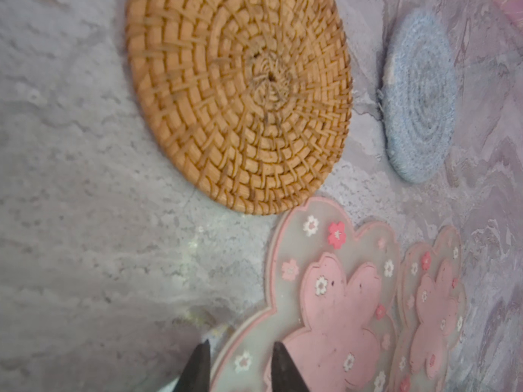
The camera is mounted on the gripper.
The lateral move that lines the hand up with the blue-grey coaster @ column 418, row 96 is 12.1 centimetres to the right.
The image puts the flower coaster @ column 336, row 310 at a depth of 14.5 centimetres.
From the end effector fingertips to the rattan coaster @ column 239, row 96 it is 9.1 centimetres.
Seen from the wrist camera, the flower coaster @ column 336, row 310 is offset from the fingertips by 5.6 centimetres to the right.
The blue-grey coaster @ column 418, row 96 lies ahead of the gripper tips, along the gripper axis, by 12.1 centimetres.
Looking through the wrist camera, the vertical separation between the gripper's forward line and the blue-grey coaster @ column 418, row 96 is 7.6 centimetres up.
